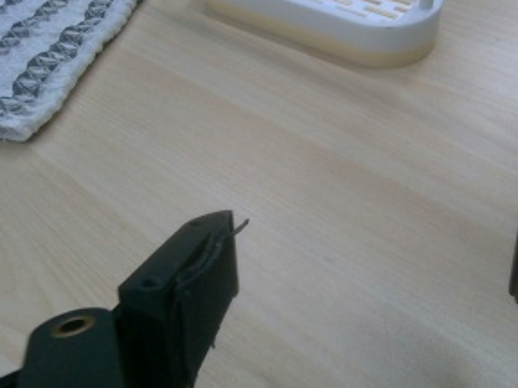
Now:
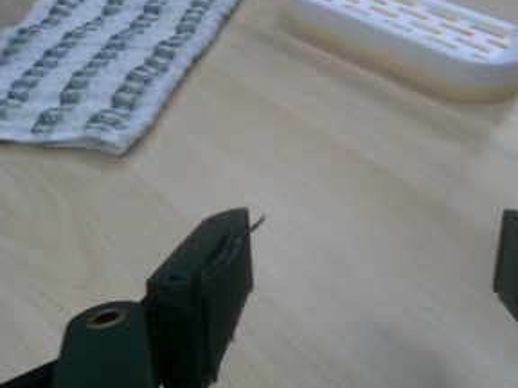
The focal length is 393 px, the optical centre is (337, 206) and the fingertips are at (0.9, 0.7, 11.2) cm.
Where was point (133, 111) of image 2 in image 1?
[37, 97]
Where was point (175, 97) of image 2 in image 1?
[84, 82]
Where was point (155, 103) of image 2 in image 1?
[62, 88]
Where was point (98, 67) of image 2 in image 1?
out of view
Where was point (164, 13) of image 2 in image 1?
out of view
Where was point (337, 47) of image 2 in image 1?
[253, 24]
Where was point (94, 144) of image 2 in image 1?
out of view
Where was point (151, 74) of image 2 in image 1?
[57, 60]
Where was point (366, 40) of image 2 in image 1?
[278, 14]
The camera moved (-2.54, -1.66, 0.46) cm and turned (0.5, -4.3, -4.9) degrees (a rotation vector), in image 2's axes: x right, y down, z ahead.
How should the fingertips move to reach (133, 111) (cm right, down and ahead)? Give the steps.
Same point in image 1: (37, 97)
Lens distortion: small
Corrected for the turn = (37, 97) rotated by (-0.5, 4.3, 4.9) degrees = (91, 83)
Disparity in x = 91 - 133 = -42 px
Pixels from centre = 91 - 337 = -246 px
Depth = (focal length * move right - pixels from centre * move ahead) / disparity = (393 * (-2.54) - (-246) * 0.46) / (-42) = (-998.22 - (-113.16)) / (-42) = -885.06 / (-42) = 21.1 cm
Right of the camera ~ -11.1 cm
Down from the camera ~ -5.2 cm
Offset = (right, down, depth) - fingertips = (-11.1, -5.2, 21.1) - (0.9, 0.7, 11.2) = (-12.0, -5.9, 9.9) cm
Would the fingertips close on that exact spot? no
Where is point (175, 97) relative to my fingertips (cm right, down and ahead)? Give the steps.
Same point in image 1: (84, 82)
Lens distortion: small
Corrected for the turn = (84, 82) rotated by (-0.5, 4.3, 4.9) degrees = (135, 72)
Disparity in x = 135 - 175 = -40 px
Pixels from centre = 135 - 337 = -202 px
Depth = (focal length * move right - pixels from centre * move ahead) / disparity = (393 * (-2.54) - (-202) * 0.46) / (-40) = (-998.22 - (-92.92)) / (-40) = -905.3 / (-40) = 22.6 cm
Right of the camera = (x - centre x) * depth / focal length = (175 - 337) * 22.6 / 393 = -9.3 cm
Down from the camera = (y - centre y) * depth / focal length = (97 - 206) * 22.6 / 393 = -6.3 cm
Offset = (right, down, depth) - fingertips = (-9.3, -6.3, 22.6) - (0.9, 0.7, 11.2) = (-10.2, -7.0, 11.4) cm
Would the fingertips close on that exact spot? no
